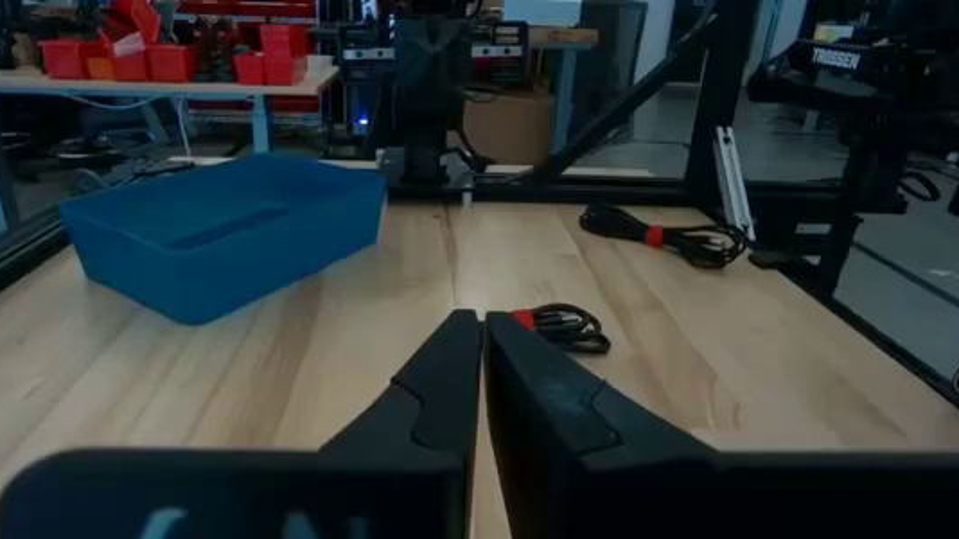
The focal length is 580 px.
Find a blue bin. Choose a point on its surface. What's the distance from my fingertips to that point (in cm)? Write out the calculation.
Where the fingertips would meet: at (490, 345), depth ≈ 11.0 cm
Blue bin: at (184, 230), depth ≈ 62.3 cm
Forward = object depth - fingertip depth = 62.3 - 11.0 = 51.3 cm
Right of the fingertips ≈ -28.2 cm
Down from the fingertips ≈ -3.2 cm
Straight-line distance = sqrt(forward^2 + right^2 + down^2) = sqrt(51.3^2 + (-28.2)^2 + (-3.2)^2) = 58.6 cm
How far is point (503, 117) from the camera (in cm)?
225.8
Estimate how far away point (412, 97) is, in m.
0.690
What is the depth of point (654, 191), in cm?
77.9
